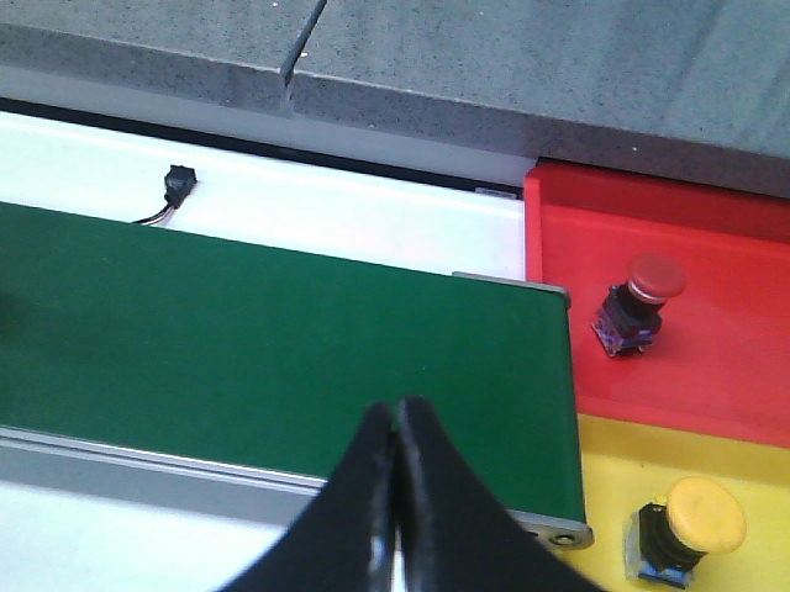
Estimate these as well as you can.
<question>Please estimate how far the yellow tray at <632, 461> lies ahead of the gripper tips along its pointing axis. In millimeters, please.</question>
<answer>217 millimeters.</answer>
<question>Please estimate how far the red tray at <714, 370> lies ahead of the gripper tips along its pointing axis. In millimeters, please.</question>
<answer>285 millimeters.</answer>
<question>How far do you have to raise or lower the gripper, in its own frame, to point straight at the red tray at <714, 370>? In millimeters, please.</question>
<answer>141 millimeters down.</answer>
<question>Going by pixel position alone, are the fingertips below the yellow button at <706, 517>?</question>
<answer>No.</answer>
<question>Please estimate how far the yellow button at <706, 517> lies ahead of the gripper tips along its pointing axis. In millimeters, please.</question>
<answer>132 millimeters.</answer>
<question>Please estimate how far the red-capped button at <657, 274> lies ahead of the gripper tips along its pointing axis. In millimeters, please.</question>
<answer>268 millimeters.</answer>
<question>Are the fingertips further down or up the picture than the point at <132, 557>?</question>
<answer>Up.</answer>
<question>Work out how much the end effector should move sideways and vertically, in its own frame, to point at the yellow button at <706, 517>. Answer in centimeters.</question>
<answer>14.8 centimeters right, then 13.6 centimeters down.</answer>
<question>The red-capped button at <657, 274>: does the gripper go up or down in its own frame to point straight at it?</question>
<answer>Down.</answer>
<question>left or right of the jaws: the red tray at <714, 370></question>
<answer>Right.</answer>
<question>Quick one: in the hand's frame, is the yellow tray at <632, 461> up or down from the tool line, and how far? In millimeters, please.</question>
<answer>168 millimeters down.</answer>
